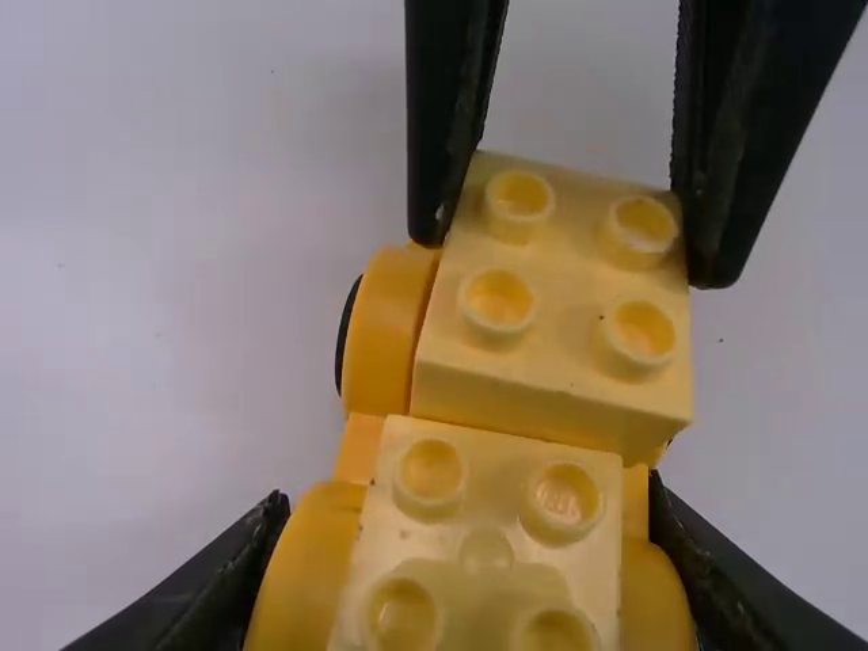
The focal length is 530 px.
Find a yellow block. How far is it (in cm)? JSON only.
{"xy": [556, 335], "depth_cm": 6.3}
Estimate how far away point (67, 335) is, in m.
0.122
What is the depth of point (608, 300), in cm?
6.5
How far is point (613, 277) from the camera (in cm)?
6.7
